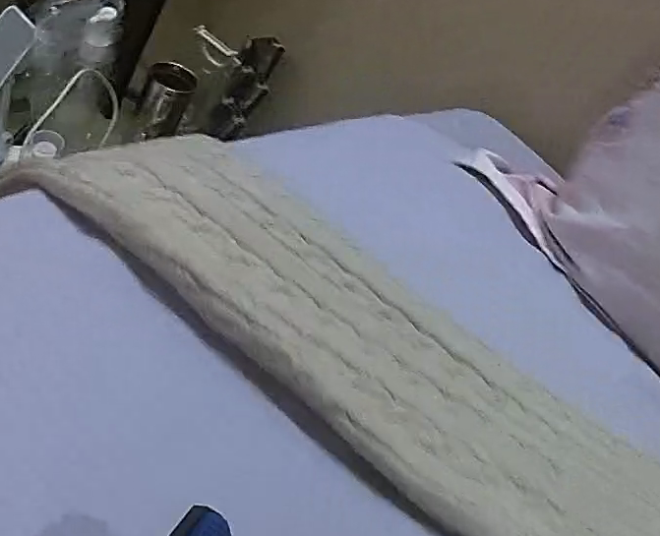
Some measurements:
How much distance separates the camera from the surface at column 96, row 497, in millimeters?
approximately 134 mm
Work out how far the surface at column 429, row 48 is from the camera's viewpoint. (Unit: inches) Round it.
approximately 20 in
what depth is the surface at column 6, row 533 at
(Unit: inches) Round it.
approximately 5 in
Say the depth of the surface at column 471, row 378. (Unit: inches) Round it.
approximately 9 in
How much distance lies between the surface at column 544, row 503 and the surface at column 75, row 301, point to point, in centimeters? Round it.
approximately 17 cm
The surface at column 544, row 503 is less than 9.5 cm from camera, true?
no
